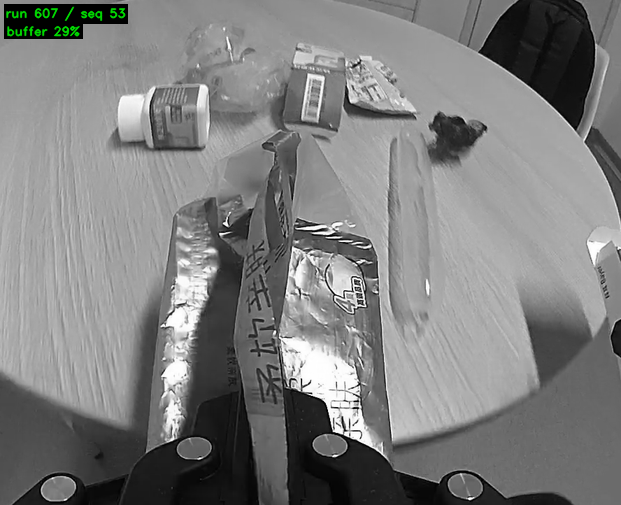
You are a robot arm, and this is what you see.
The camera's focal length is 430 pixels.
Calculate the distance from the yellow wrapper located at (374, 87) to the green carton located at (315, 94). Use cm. About 10.3 cm
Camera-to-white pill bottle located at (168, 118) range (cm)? About 28.4 cm
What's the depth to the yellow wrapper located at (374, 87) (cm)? About 40.6 cm
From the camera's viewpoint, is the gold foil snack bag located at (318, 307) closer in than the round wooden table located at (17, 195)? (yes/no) Yes
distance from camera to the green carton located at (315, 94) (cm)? About 33.1 cm
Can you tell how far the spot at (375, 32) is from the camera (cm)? About 61.3 cm
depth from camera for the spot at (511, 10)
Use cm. About 98.0 cm
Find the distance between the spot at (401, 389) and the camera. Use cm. About 20.0 cm
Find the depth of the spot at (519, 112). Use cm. About 49.0 cm
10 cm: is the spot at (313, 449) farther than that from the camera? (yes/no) No
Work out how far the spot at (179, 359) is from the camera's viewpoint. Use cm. About 13.9 cm
